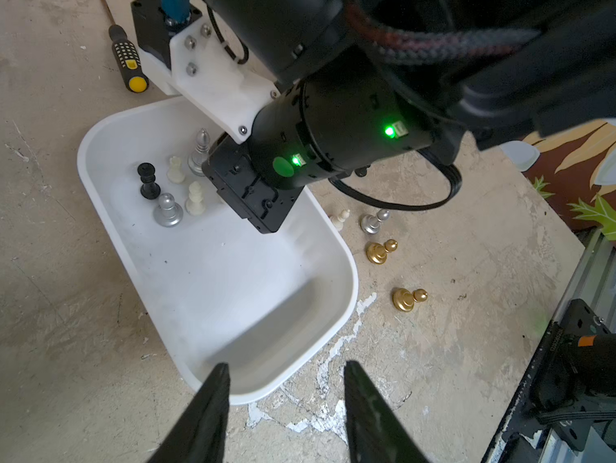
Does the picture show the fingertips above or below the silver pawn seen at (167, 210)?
In the picture, the fingertips are below the silver pawn seen at (167, 210).
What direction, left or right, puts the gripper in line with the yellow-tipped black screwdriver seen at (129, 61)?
Confirmed: left.
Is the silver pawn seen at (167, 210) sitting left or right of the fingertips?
Easy: left.
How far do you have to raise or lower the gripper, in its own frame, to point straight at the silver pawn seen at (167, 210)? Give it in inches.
Go 1.0 inches down.
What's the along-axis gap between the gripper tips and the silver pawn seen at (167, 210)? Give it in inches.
About 7.2 inches, forward only.
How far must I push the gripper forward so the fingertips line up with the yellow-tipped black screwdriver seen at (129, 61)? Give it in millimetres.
288 millimetres in the pointing direction.
